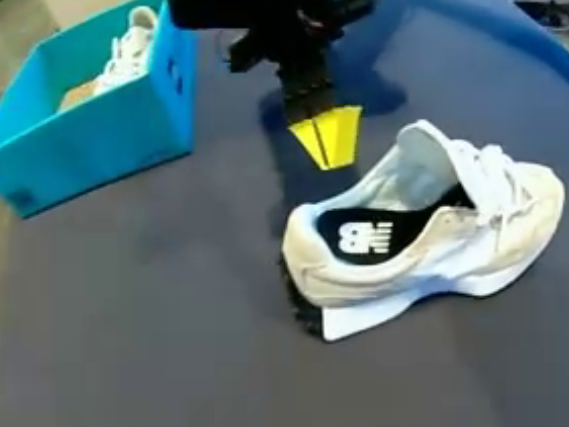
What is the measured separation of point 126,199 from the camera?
55.5 cm

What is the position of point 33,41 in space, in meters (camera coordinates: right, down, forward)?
(-2.622, -1.975, 3.741)

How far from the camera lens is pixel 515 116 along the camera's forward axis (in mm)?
509

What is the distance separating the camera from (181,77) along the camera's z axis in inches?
24.43

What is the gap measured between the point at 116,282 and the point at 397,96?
0.44 m

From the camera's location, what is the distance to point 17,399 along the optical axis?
403mm

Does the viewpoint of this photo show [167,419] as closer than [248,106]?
Yes

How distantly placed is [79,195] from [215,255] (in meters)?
0.28

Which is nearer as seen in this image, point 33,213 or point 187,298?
point 187,298

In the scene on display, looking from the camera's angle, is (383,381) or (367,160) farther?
(367,160)

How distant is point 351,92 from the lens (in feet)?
1.94

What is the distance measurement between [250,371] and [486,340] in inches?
8.58

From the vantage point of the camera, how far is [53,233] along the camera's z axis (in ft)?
1.82

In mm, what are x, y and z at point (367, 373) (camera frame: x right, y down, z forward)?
(72, 136, 345)

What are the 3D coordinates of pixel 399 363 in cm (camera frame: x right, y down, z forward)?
(10.0, 12.7, 34.3)

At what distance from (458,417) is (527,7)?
2.72 meters

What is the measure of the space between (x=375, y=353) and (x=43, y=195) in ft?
1.70

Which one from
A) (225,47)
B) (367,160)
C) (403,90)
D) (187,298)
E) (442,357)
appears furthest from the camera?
(225,47)

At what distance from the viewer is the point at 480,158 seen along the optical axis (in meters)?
0.34

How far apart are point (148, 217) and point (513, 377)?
0.44 metres

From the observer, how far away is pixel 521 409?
0.959 feet

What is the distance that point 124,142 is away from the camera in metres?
0.54

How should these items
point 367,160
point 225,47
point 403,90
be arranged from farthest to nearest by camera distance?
point 225,47
point 403,90
point 367,160
